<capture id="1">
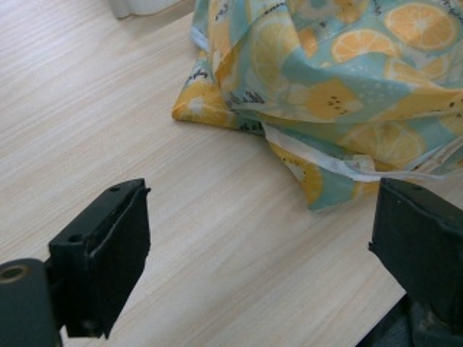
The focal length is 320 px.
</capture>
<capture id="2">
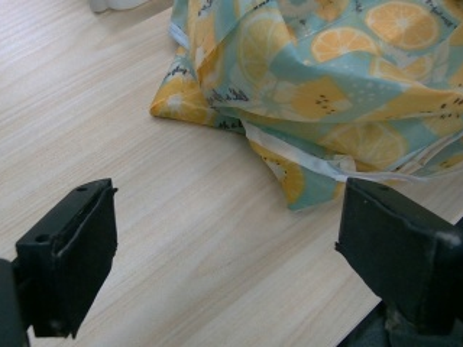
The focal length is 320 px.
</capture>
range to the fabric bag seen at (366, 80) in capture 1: 105 millimetres.
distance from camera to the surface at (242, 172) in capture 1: 188 millimetres.
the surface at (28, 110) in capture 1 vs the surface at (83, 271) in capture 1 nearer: The surface at (83, 271) in capture 1.
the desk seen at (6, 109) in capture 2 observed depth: 194 millimetres.
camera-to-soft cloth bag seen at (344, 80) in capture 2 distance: 109 millimetres.
